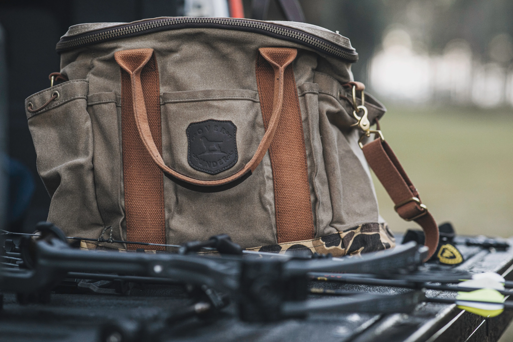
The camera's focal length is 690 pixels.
distance from camera to the tan waxed canvas bag near (216, 137) (cm)	83.0
distance from camera to the dark zipper tape (cm)	84.7
distance from camera to pixel (105, 78) (cm)	86.6
